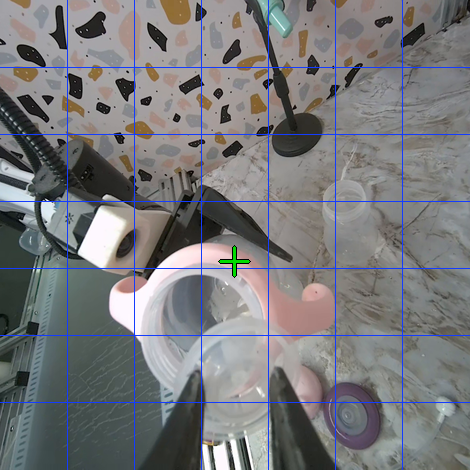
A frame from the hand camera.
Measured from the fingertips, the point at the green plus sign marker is 4.5 centimetres away.
